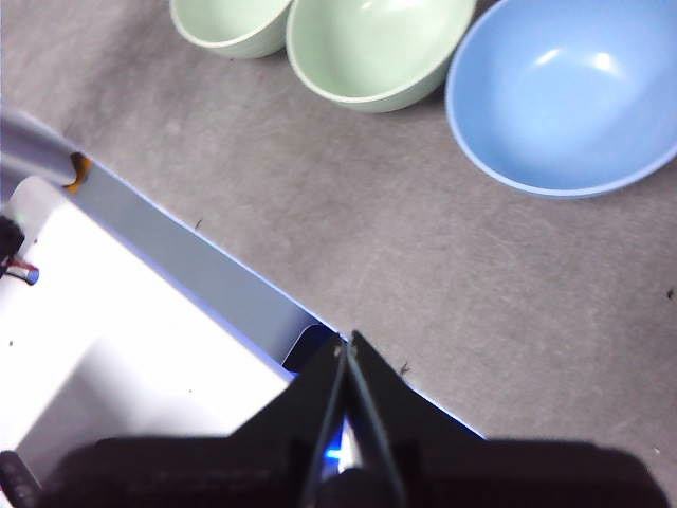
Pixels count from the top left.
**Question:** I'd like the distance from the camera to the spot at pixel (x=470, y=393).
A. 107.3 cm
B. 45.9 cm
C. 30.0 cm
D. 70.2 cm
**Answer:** C.

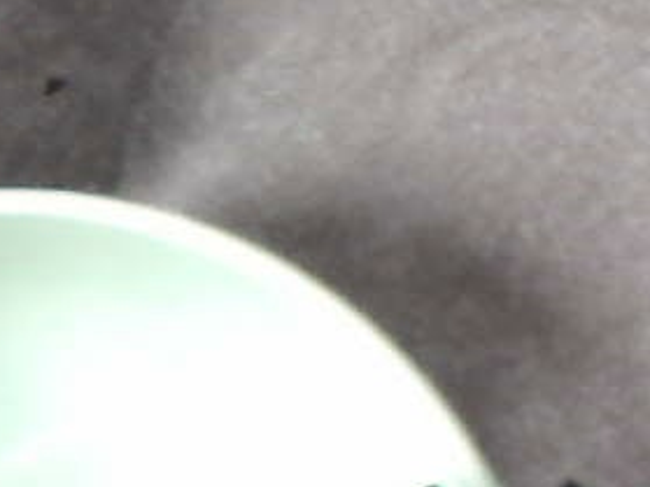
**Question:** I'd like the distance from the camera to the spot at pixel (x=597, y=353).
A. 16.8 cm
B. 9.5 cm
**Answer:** A.

